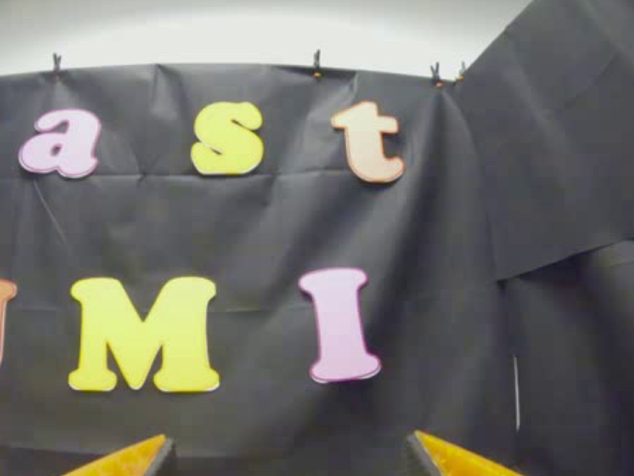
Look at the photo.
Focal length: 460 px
Could you estimate how much farther point <171, 17> is from the camera than point <377, 85>? Answer: 0.34 m
Could you estimate how much farther point <164, 4> is from the camera than point <417, 76>? Answer: 0.31 m
Could you estimate how much farther point <312, 28> is from the camera than point <372, 304>? Answer: 0.82 m
